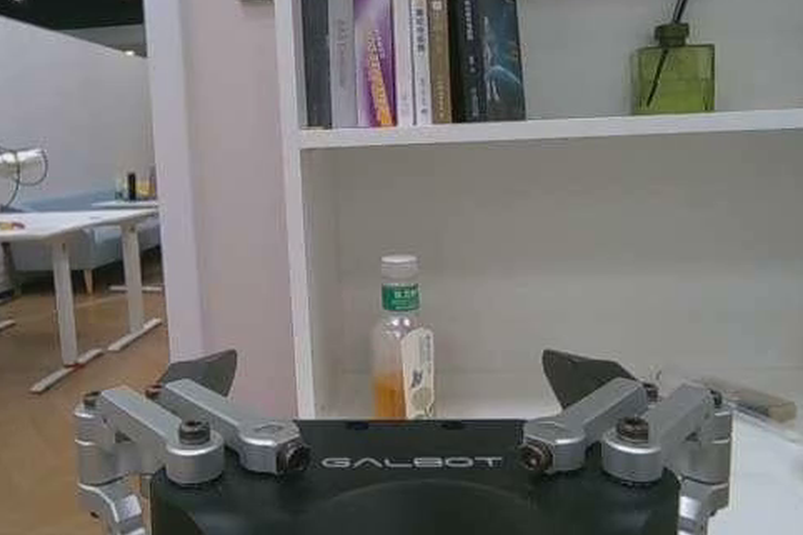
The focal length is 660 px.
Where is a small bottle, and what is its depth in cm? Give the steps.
Location: (675, 70)
Endpoints: (635, 69), (713, 69)
Apparent size = 713 − 635 = 78 px
Real size ≈ 9.6 cm
Depth = focal length × real size / apparent size = 660 × 9.6 / 78 = 81.2 cm
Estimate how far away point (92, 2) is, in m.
5.509
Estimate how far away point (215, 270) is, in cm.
96.9
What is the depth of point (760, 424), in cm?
72.2
